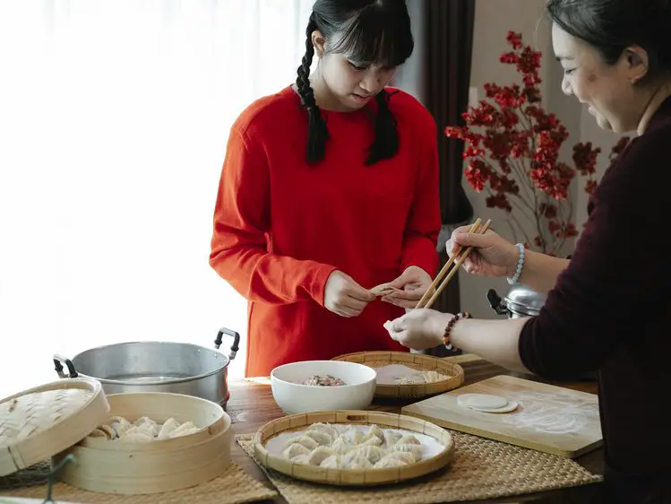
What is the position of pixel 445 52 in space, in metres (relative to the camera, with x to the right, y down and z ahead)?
(0.49, -0.88, 3.78)

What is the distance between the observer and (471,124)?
3290 mm

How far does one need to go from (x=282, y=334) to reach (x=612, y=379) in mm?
1057

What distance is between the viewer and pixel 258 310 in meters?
2.31

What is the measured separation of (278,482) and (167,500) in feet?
0.60

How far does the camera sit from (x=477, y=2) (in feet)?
13.2

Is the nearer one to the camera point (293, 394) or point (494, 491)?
point (494, 491)

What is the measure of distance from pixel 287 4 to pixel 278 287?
1.84m

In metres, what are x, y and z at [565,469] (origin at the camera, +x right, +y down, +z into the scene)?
(0.40, 0.38, 1.49)

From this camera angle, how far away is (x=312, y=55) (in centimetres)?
229

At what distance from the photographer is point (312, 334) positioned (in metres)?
2.24

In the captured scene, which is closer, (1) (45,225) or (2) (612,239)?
(2) (612,239)

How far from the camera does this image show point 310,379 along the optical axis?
182cm

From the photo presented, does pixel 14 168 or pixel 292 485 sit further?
pixel 14 168

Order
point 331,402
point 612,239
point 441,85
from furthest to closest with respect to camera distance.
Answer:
point 441,85
point 331,402
point 612,239

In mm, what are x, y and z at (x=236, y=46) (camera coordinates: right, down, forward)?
(-402, -830, 3442)

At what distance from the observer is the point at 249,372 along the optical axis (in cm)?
232

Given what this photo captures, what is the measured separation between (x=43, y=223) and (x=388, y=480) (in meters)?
2.20

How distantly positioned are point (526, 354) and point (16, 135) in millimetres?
2306

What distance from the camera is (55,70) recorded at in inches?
123

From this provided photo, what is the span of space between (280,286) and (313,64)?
72.0 inches

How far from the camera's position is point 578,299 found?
129 centimetres

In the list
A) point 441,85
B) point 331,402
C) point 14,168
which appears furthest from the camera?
point 441,85
